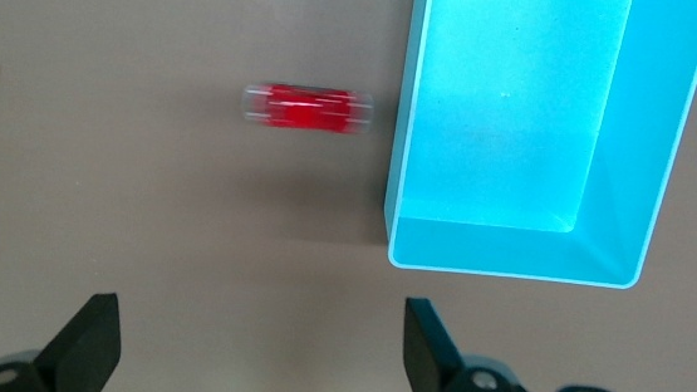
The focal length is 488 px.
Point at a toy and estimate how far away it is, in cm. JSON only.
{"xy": [307, 110], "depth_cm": 48.9}
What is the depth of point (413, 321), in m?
0.134
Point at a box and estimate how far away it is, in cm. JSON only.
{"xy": [534, 93], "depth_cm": 52.2}
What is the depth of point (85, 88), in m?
0.531
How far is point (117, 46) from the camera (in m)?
0.521
